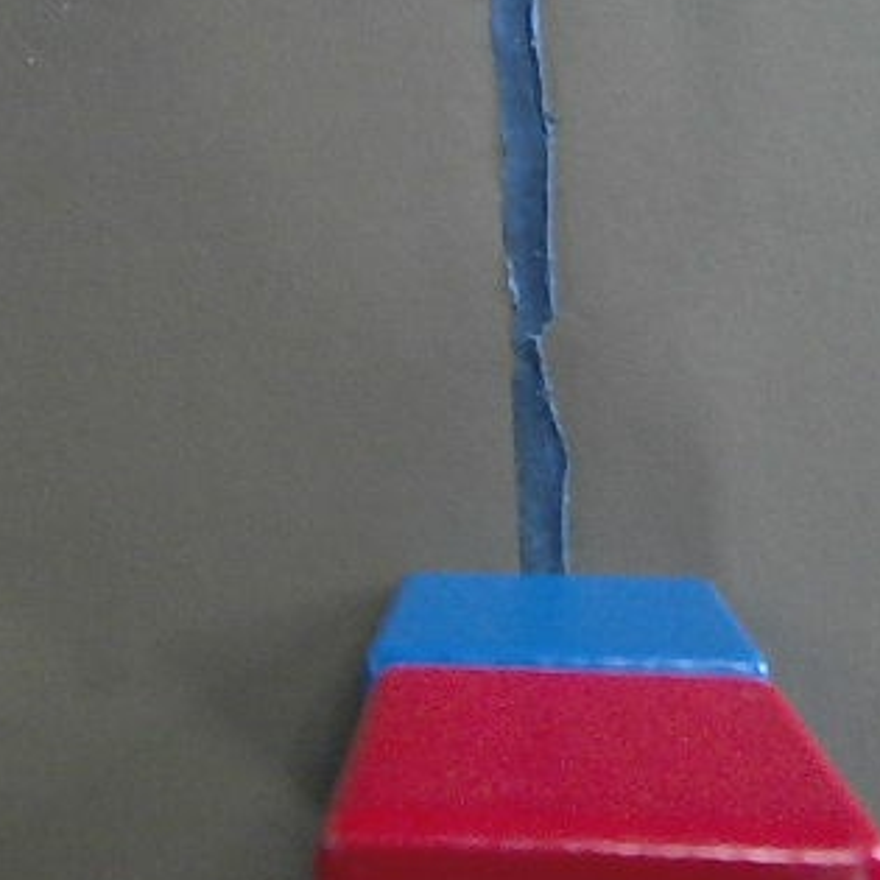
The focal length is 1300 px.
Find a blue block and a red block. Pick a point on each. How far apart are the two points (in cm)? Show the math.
Blue block: at (593, 624), depth ≈ 18.0 cm
Red block: at (507, 792), depth ≈ 12.6 cm
Difference across the image ≈ 1.3 cm
Depth difference = 18.0 − 12.6 = 5.4 cm
Straight-line distance = √(difference across the image² + depth difference²) = √(1.3² + 5.4²) = 5.6 cm
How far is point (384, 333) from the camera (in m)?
0.21
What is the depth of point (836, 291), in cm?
21.2
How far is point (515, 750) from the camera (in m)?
0.14
